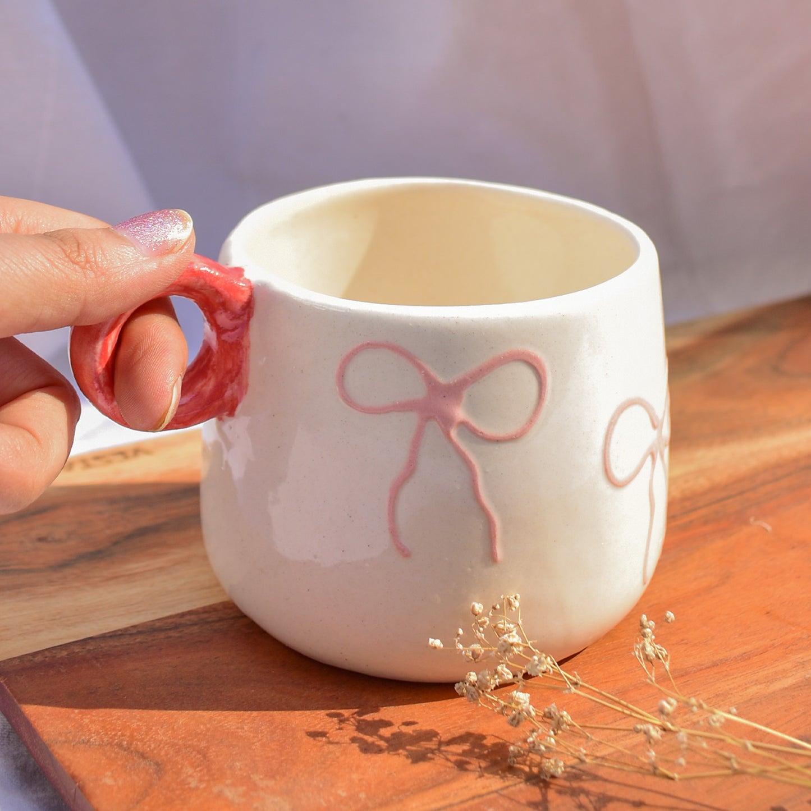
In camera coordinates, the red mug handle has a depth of 31.9 centimetres.
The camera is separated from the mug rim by 29.3 centimetres.
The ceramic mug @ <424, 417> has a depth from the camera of 29.4 centimetres.
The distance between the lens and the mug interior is 38.0 centimetres.
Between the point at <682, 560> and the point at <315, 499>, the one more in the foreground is the point at <315, 499>.
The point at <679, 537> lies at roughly 37.8 centimetres from the camera.
